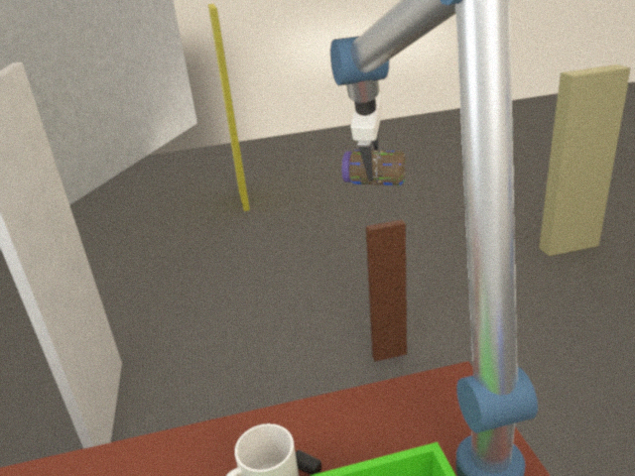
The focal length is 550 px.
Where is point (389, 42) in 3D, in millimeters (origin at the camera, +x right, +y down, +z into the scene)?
(104, -283, 790)

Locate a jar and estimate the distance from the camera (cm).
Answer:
(381, 165), 112.0 cm

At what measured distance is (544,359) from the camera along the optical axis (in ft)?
7.06

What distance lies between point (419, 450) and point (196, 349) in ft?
5.67

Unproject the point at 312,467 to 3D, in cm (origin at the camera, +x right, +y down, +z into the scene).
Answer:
(-0.9, 36.2, 86.4)

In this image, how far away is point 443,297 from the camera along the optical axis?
2570 mm

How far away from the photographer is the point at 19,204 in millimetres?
1508

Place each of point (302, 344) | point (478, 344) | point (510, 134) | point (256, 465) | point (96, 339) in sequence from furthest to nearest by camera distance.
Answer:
point (302, 344), point (96, 339), point (256, 465), point (478, 344), point (510, 134)

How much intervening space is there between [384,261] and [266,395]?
691 millimetres

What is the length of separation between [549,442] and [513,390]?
1.26 m

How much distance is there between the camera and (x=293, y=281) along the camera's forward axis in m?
2.81

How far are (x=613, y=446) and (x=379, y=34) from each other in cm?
162.8

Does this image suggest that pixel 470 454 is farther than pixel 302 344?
No

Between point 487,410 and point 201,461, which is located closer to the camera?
point 487,410

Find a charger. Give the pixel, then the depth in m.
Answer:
(308, 463), 0.870 m

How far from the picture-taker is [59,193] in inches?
74.42

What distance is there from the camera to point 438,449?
0.81 metres

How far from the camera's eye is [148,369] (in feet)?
7.55

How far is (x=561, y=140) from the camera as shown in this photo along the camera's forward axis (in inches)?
99.90
